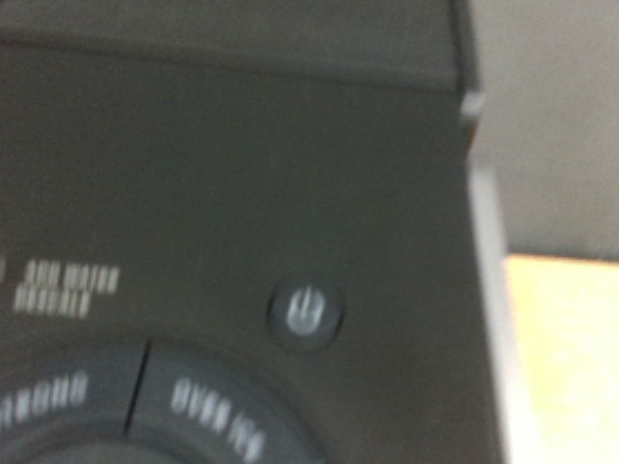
nearest to cam (the black top panel at (216, 220)|the spot at (595, 218)): The black top panel at (216, 220).
closer: the spot at (364, 123) or the round power button at (307, 314): The round power button at (307, 314).
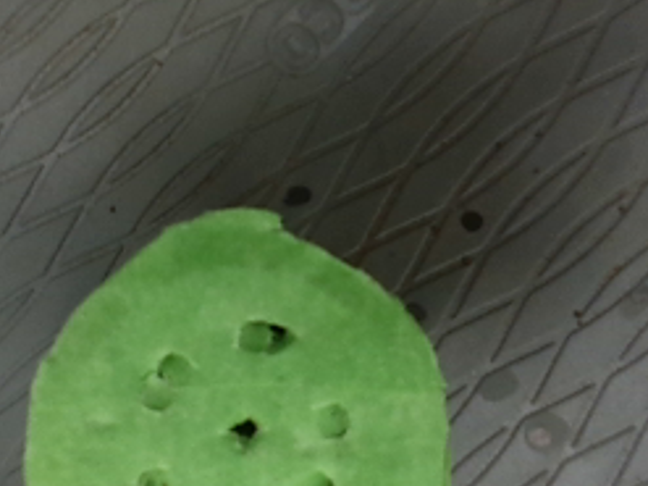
nearest to cam (the spot at (337, 421)|the spot at (240, 198)): The spot at (337, 421).
closer: the dark patterned mat at (499, 127) or the spot at (77, 387): The spot at (77, 387).
